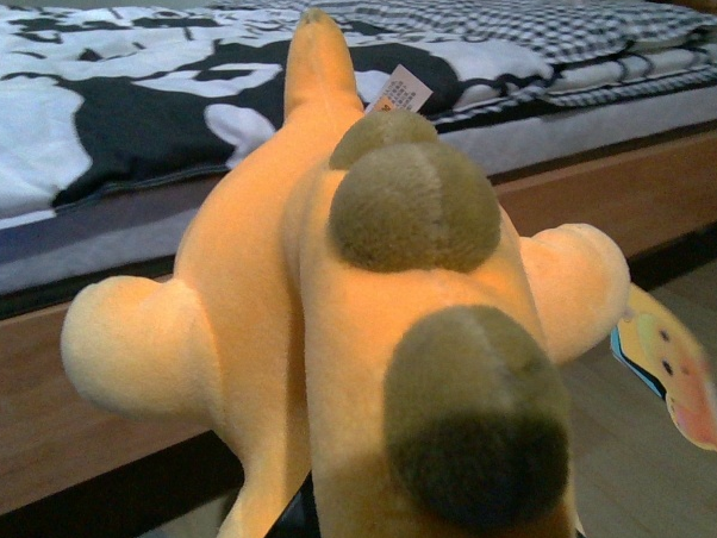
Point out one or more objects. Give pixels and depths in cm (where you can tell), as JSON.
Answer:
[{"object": "floor", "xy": [652, 482]}, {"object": "orange-yellow plush toy", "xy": [366, 339], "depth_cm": 6.1}, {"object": "small sewn label", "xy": [400, 91]}]

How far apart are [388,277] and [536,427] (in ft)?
0.084

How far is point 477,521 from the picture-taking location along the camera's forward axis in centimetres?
4.9

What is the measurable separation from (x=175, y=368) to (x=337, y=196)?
0.267ft

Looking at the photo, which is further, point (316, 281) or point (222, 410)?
point (222, 410)

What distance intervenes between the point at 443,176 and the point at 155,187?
0.269 m

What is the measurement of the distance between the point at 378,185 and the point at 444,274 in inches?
0.59

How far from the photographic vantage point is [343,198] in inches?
2.64

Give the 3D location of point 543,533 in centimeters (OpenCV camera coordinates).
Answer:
(2.1, 3.0, 5.3)

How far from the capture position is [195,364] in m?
0.125

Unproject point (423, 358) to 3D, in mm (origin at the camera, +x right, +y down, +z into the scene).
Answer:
(8, 10, 55)

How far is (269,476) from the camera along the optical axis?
118 mm

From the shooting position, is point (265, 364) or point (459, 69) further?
point (459, 69)

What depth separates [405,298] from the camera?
61mm

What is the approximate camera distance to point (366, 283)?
65mm

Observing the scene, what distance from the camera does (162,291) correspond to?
5.36 inches

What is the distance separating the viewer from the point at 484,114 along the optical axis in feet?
1.487

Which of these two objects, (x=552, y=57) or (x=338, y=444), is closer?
(x=338, y=444)
